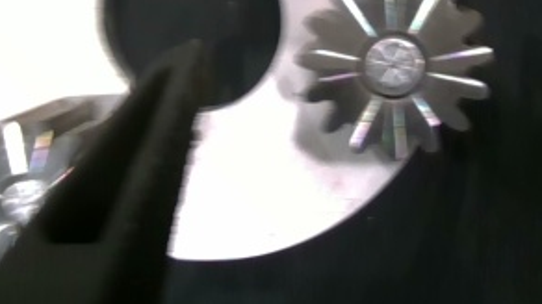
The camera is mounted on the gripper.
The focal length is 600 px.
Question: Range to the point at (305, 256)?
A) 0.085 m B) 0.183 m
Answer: B)

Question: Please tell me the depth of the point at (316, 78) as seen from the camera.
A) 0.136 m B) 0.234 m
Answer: A)

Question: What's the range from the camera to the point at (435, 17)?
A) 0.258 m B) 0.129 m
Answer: B)

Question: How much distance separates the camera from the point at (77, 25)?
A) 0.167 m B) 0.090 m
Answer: A)

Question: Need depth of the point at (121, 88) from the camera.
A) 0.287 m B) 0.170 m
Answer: B)

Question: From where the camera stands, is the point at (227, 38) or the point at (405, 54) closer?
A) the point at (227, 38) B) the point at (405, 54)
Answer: B)

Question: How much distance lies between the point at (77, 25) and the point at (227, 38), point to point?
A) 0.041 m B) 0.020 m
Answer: A)

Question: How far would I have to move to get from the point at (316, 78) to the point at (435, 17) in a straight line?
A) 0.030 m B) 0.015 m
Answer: A)

